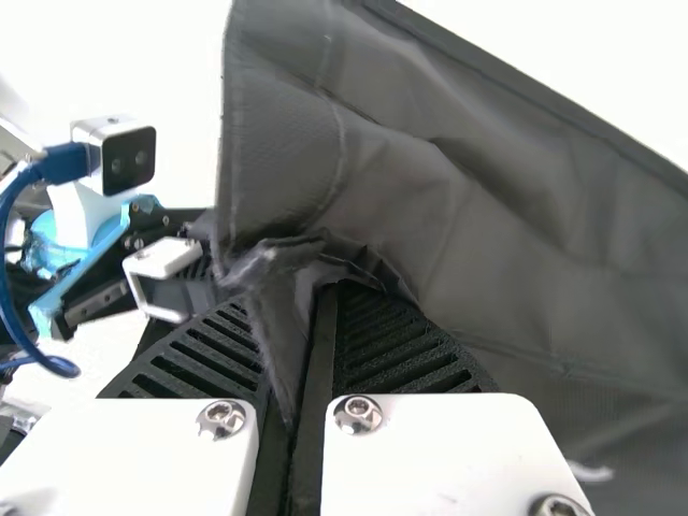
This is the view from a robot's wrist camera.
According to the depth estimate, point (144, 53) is 575 mm from the camera.
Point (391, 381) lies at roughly 79 mm from the camera.
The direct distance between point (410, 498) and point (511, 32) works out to 477 mm.
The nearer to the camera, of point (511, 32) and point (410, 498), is point (410, 498).
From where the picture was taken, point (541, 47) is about 423 mm away.
